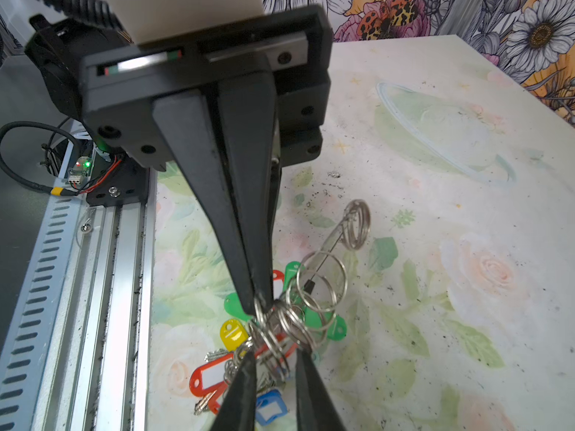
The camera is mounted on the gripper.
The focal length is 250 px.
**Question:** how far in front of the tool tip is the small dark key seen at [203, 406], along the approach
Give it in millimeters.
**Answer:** roughly 62 millimetres

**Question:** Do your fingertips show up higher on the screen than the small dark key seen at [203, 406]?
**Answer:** yes

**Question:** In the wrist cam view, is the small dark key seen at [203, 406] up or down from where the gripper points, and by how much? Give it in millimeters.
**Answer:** 138 millimetres down

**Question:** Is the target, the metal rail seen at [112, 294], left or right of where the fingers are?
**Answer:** left

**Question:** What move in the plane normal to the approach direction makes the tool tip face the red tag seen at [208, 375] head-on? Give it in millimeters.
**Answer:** 58 millimetres to the left, 126 millimetres down

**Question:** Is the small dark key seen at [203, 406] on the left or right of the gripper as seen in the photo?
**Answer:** left

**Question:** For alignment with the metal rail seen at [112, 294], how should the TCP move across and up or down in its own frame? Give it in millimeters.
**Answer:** 170 millimetres to the left, 94 millimetres down

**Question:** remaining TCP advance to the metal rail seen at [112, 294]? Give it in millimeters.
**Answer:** roughly 142 millimetres

